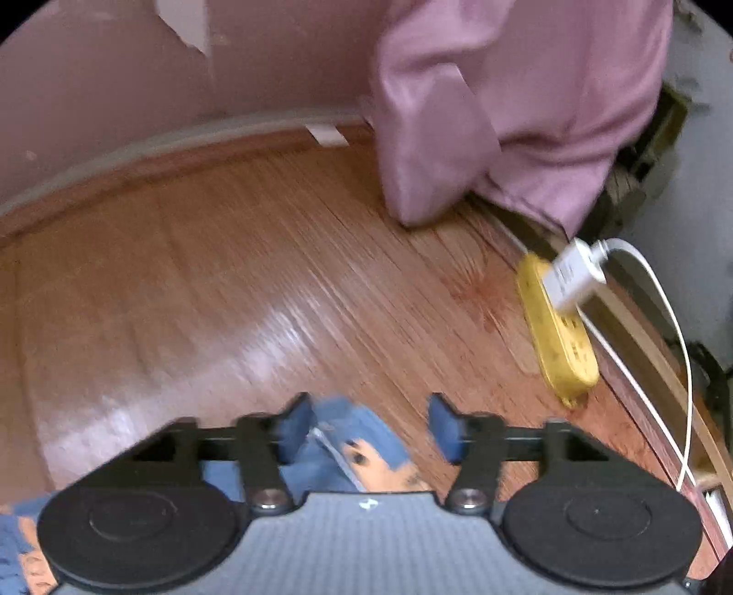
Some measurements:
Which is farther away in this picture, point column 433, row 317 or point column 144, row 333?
point column 433, row 317
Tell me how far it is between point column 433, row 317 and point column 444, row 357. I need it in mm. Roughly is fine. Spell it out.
thirty-eight millimetres
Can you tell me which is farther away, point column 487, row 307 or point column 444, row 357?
point column 487, row 307
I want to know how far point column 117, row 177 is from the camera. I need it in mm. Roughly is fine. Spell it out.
two hundred sixty-six millimetres
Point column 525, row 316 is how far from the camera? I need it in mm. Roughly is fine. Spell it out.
three hundred thirty-seven millimetres
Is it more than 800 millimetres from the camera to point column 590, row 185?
no
